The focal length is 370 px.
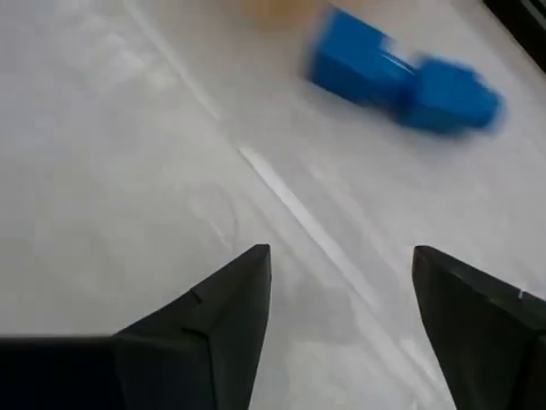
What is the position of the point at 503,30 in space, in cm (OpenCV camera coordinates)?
(16.9, -12.8, 25.4)

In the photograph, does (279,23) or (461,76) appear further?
(279,23)

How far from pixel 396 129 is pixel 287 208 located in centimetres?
8.9

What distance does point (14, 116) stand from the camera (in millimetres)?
222

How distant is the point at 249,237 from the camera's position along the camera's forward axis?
213 millimetres

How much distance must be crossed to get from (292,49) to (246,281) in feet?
0.657

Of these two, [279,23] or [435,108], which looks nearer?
[435,108]

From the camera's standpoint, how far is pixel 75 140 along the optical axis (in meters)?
0.221

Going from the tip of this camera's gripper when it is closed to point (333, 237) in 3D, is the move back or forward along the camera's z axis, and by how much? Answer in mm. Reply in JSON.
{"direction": "forward", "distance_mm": 108}

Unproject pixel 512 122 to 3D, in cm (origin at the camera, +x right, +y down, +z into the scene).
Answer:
(16.5, -5.7, 23.8)

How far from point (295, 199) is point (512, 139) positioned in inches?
6.14

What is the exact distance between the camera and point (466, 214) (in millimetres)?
223

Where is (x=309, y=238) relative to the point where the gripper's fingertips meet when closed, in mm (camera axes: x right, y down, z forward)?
(2, 1, 107)

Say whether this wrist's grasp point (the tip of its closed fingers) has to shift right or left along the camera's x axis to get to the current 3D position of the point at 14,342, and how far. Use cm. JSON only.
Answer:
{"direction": "left", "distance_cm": 4.6}

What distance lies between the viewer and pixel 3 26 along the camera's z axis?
23.4 centimetres

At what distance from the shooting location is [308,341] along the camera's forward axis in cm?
20.2

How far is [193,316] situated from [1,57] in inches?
9.53

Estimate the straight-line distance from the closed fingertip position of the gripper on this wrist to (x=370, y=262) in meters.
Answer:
0.113

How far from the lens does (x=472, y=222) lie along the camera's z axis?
22.2cm

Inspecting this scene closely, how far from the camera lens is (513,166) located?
231 mm

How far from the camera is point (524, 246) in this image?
0.220 metres

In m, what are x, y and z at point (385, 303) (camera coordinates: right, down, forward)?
(0.065, 0.057, 0.209)

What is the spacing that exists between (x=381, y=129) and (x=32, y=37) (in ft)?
0.723

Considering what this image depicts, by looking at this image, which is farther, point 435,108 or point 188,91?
point 188,91

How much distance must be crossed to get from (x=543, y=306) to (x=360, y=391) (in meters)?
0.158
